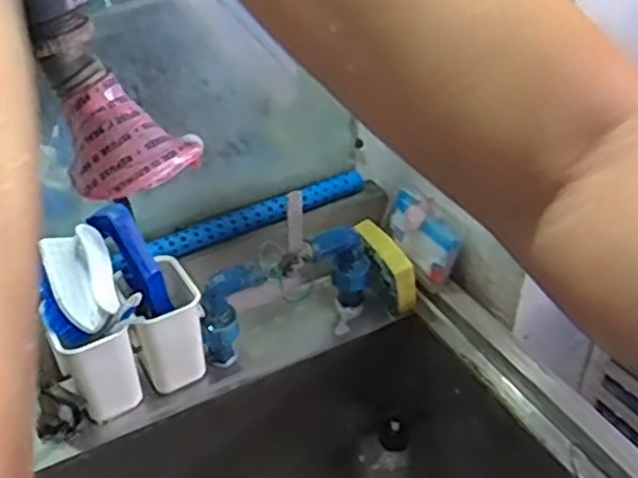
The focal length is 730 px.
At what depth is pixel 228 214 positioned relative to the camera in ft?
2.800

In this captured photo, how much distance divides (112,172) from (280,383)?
759mm

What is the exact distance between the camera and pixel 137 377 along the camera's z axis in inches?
28.34

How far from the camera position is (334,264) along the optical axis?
81.1cm

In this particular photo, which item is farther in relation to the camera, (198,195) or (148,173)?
(198,195)

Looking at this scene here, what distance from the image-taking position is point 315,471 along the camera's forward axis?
106.1 centimetres

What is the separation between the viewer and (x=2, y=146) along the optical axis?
229 millimetres

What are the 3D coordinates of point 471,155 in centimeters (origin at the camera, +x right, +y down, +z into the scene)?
(5.3, -2.9, 25.7)

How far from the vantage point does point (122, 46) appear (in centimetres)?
66.6

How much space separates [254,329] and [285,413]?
0.294 m

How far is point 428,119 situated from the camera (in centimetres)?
25.6

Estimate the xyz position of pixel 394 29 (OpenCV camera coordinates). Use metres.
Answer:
(0.025, -0.069, 0.244)

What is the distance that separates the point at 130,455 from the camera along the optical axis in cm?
103.3

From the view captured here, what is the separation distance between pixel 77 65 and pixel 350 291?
0.528 meters

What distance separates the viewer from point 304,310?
853 mm

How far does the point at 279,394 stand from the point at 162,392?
0.347 metres

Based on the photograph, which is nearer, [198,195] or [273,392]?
[198,195]

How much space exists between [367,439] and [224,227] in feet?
1.103

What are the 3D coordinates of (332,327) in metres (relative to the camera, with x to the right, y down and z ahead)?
(0.015, 0.102, 0.838)

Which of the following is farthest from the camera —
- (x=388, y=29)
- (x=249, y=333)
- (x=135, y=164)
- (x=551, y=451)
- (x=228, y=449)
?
(x=228, y=449)

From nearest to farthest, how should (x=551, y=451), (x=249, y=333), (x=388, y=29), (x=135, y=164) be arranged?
(x=388, y=29), (x=135, y=164), (x=551, y=451), (x=249, y=333)

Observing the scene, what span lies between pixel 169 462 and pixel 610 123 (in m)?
0.933
